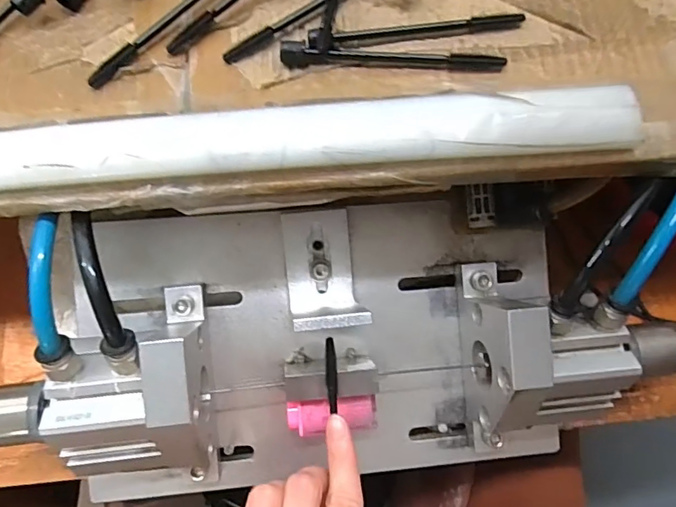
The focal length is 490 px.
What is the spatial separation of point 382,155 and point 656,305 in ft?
0.864

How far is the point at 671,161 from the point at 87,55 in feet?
0.870

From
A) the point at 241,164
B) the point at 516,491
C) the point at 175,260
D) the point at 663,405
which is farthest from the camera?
the point at 516,491

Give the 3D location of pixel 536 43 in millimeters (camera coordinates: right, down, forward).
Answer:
(92, -97, 229)

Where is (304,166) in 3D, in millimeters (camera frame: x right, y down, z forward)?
(-14, -36, 203)

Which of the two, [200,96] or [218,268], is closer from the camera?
[200,96]

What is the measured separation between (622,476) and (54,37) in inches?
31.32

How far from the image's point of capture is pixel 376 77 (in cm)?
22.1

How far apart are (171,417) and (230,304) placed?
82mm

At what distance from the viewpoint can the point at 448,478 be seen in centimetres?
48.1

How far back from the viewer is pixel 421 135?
20.0 centimetres

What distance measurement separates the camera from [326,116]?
0.202 m

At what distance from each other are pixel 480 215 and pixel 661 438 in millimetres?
573

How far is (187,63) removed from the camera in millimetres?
223

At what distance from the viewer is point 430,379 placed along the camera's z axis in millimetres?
292

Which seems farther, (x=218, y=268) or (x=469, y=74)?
(x=218, y=268)

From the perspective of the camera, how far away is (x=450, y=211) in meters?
0.295

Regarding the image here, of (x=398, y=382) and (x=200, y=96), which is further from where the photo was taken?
(x=398, y=382)

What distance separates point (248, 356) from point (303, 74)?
0.157 meters

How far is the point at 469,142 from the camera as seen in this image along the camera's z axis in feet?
0.665

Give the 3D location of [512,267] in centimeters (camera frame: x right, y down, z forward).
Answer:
(10.5, 0.9, 29.9)

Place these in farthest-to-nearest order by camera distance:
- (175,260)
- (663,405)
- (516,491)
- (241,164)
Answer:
(516,491) > (663,405) > (175,260) > (241,164)

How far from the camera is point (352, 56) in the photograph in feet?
0.742
